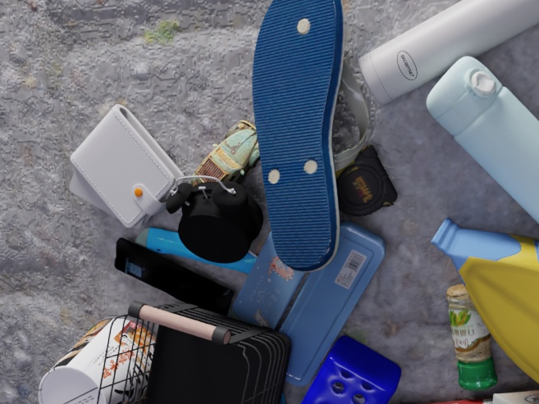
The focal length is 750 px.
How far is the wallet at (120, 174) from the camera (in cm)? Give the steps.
Edges: (83, 141), (162, 210)
True span parallel to the image plane ≈ 11.9 cm
Span in the image = √((162 − 83)² + (210 − 141)²) = 105 px
Depth = focal length × true span / span in the image = 750 × 11.9 / 105 = 85.0 cm
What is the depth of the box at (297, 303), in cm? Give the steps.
Edges: (375, 234), (289, 383)
True span parallel to the image plane ≈ 18.9 cm
Span in the image = √((375 − 289)² + (383 − 234)²) = 172 px
Depth = focal length × true span / span in the image = 750 × 18.9 / 172 = 82.4 cm
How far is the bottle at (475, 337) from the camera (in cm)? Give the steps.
Edges: (462, 284), (478, 391)
True span parallel to the image plane ≈ 11.4 cm
Span in the image = √((478 − 462)² + (391 − 284)²) = 108 px
Depth = focal length × true span / span in the image = 750 × 11.4 / 108 = 79.2 cm
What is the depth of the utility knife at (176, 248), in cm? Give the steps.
Edges: (138, 235), (254, 263)
True span parallel to the image plane ≈ 13.7 cm
Span in the image = √((254 − 138)² + (263 − 235)²) = 119 px
Depth = focal length × true span / span in the image = 750 × 13.7 / 119 = 86.3 cm
